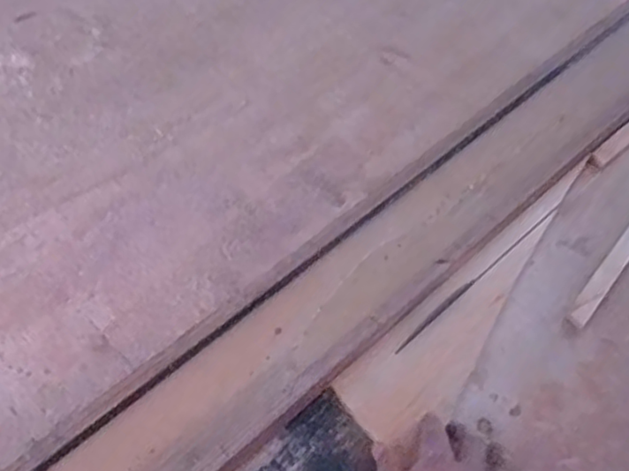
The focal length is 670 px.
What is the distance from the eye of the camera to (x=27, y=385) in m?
0.64

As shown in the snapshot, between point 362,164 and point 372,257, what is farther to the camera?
point 362,164

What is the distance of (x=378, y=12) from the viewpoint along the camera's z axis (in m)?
0.98

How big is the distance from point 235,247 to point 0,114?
352 millimetres

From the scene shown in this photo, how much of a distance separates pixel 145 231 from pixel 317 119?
0.855 feet

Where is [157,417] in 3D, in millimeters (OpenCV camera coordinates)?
(-140, 163, 602)

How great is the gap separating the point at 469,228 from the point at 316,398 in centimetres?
24.6

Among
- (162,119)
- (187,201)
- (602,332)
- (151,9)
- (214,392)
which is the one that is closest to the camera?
(214,392)

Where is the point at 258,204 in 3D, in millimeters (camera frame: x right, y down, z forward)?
(-64, -36, 765)

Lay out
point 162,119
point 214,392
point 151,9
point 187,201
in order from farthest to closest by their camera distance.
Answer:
point 151,9 > point 162,119 > point 187,201 > point 214,392

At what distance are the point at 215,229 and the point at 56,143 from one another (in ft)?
0.75

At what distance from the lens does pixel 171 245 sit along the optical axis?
2.388 feet

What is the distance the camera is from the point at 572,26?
2.995ft

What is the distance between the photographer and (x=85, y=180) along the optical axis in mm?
771

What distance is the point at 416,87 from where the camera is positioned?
34.97 inches

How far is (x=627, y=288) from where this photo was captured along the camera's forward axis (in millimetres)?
711

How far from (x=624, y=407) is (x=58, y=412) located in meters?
0.53

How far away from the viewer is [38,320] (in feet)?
2.21

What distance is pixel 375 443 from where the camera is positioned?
0.60 m

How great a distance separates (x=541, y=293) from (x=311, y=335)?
0.25m

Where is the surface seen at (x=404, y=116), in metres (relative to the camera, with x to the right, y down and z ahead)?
(0.114, -0.151, 0.855)

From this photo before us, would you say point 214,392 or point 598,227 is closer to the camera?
point 214,392

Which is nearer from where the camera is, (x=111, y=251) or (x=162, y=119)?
(x=111, y=251)
